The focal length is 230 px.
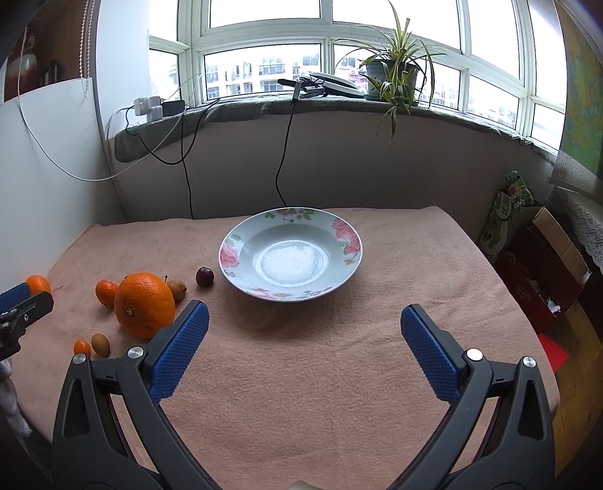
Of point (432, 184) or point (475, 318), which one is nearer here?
point (475, 318)

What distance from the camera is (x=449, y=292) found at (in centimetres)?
24.7

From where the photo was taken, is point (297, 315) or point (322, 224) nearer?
point (297, 315)

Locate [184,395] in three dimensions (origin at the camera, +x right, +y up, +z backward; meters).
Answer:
(-0.108, -0.144, -0.155)

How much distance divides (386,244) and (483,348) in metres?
0.206

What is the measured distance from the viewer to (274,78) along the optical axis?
103.0 cm

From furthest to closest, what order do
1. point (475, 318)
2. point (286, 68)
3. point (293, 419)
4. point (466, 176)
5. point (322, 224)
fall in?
point (286, 68) → point (466, 176) → point (322, 224) → point (475, 318) → point (293, 419)

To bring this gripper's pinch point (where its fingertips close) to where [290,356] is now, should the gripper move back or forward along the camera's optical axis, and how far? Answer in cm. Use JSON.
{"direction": "forward", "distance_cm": 6.7}

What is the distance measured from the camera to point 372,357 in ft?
0.624

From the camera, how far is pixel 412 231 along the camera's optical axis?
35.6 cm

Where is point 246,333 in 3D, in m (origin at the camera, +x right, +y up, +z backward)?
(-0.058, -0.098, -0.220)

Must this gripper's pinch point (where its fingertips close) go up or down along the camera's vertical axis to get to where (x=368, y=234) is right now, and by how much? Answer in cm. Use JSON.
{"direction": "up", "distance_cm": 4.2}

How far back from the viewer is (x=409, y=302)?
24.1 cm

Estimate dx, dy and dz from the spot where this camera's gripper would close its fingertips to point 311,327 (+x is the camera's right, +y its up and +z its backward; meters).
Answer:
(0.007, -0.055, -0.096)

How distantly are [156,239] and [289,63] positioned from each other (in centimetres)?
113.3

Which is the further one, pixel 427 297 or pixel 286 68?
pixel 286 68

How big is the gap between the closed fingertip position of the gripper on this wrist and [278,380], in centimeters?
10.2

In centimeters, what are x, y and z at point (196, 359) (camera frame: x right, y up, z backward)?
(-10.4, -11.9, -18.8)

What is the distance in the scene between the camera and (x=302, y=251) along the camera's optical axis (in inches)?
12.51

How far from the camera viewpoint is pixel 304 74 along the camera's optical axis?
662 mm

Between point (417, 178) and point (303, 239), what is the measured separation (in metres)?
0.388

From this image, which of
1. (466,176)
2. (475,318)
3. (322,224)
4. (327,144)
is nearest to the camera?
(475,318)

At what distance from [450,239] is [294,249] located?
259 millimetres

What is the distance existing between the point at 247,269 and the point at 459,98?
1.586 metres

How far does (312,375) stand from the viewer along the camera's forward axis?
0.179 meters

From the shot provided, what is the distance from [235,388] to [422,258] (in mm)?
287

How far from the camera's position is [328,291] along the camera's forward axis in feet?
0.736
